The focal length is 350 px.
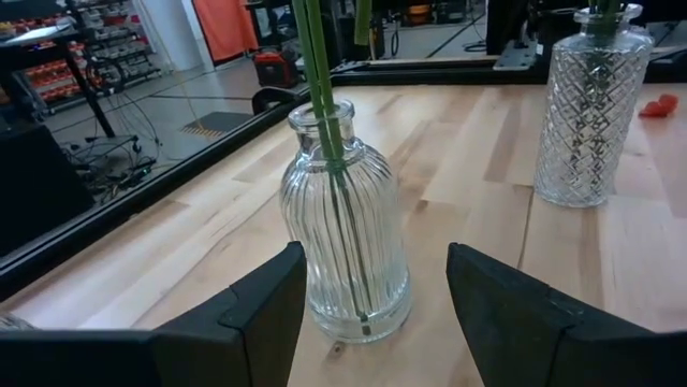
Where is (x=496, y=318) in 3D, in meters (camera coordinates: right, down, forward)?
(0.034, 0.027, 0.078)

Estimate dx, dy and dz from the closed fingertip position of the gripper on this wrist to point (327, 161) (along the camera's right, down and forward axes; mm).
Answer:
(-19, -35, 52)

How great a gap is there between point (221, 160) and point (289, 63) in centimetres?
385.8

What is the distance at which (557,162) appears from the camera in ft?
0.845

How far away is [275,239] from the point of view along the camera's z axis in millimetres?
292

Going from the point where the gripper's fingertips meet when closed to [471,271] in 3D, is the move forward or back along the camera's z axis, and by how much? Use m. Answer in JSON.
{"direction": "back", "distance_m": 0.021}

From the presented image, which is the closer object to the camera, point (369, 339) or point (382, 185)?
point (382, 185)

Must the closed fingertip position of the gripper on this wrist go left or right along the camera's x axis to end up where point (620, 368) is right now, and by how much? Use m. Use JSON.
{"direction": "right", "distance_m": 0.027}

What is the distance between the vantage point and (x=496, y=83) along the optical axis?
0.525m

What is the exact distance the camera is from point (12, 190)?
77.08 inches

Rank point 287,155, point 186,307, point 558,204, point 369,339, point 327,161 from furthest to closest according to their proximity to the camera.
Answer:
1. point 287,155
2. point 558,204
3. point 186,307
4. point 369,339
5. point 327,161

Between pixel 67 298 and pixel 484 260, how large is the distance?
320 mm

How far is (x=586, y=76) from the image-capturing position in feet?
0.724

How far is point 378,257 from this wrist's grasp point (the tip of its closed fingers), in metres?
0.074

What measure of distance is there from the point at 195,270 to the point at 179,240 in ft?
0.175

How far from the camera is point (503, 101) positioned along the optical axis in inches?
18.29

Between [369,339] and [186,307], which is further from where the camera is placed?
[186,307]

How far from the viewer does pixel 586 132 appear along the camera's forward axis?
0.237m

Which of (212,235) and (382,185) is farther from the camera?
(212,235)

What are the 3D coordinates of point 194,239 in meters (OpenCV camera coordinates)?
(-0.136, 0.038, 0.311)

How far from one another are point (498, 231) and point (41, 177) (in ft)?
8.726

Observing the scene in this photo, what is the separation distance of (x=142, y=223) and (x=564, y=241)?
1.226ft

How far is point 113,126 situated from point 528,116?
13.688 ft

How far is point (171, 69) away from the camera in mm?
5260

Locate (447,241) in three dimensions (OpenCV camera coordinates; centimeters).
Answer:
(7.4, 3.3, 25.6)

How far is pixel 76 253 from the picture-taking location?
1.053ft

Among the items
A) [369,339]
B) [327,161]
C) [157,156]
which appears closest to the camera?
[327,161]
